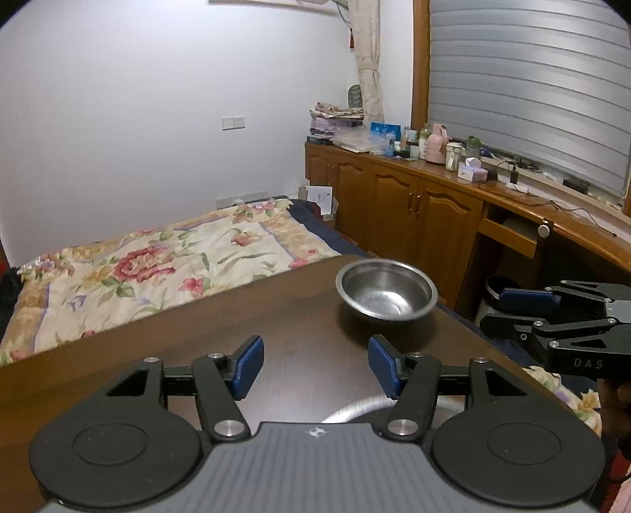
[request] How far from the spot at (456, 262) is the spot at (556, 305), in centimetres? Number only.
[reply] 118.8
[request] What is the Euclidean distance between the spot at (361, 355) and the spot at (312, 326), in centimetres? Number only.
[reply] 7.1
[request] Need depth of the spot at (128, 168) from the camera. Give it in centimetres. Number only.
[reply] 153.4
